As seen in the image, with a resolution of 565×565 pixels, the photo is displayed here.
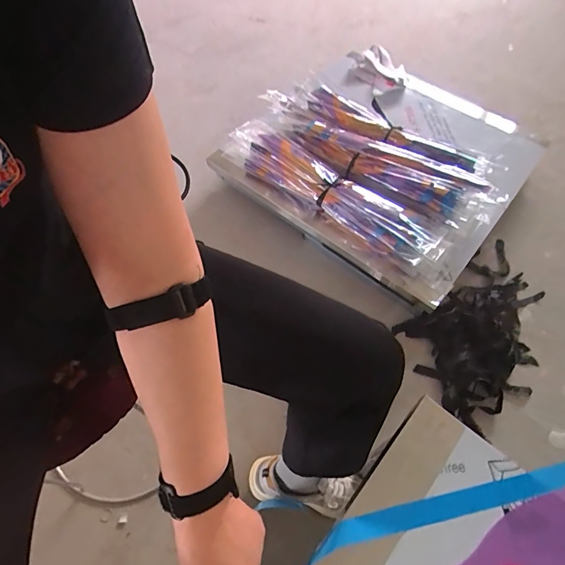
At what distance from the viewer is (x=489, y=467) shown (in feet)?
1.47

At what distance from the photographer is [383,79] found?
135.8cm

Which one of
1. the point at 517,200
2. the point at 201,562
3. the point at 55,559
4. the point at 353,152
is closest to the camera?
the point at 201,562

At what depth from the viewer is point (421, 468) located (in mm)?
441

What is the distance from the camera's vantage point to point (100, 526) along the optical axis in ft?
2.57

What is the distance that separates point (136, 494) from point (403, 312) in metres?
0.76

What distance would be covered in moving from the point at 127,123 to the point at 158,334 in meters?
0.16

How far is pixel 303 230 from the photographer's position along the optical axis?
42.86 inches

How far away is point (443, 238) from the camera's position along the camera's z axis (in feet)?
3.21

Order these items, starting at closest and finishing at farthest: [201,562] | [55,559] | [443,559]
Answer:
[201,562], [443,559], [55,559]

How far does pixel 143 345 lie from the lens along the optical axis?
324 mm

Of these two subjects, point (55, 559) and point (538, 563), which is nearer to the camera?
point (538, 563)

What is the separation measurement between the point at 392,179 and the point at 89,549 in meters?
1.09

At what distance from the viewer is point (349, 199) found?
3.358ft

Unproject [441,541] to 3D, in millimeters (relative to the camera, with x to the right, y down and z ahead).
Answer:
(168, 273, 409)

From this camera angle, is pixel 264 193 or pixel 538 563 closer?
pixel 538 563

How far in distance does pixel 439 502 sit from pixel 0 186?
0.49m

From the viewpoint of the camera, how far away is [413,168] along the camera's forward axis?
103.3cm

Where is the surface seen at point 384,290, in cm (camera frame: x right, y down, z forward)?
(27.6, 2.2, 104.4)

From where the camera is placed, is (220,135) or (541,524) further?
(220,135)

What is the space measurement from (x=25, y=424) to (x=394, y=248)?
0.80 metres

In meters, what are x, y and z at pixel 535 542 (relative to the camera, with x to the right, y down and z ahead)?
(0.270, 0.278, 0.414)

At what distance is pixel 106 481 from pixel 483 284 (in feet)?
3.53
